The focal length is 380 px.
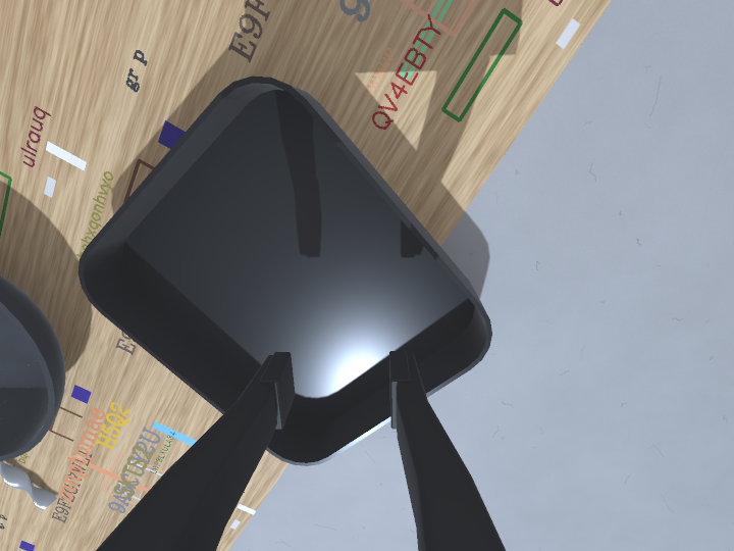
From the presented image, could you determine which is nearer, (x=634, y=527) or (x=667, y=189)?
(x=667, y=189)

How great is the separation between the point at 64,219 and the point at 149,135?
0.061 m

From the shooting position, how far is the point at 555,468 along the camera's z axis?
215mm

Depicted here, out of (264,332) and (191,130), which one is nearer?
(191,130)

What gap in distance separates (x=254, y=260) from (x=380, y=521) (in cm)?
18.6

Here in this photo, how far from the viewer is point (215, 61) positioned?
5.83 inches

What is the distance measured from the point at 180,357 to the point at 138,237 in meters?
0.059

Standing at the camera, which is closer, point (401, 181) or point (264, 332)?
point (401, 181)

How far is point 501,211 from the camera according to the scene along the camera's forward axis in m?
0.163

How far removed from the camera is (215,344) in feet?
0.633

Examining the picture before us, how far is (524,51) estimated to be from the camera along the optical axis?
0.462ft

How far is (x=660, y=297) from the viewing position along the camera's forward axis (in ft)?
0.570

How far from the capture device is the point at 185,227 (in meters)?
0.171

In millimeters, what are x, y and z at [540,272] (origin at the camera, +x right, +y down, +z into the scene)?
(80, -1, 173)

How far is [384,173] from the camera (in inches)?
6.30

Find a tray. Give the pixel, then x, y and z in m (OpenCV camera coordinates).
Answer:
(282, 270), at (-0.039, -0.002, 0.176)

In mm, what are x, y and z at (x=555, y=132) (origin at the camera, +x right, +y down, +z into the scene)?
(75, -57, 151)

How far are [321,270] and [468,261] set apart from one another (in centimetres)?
6.8
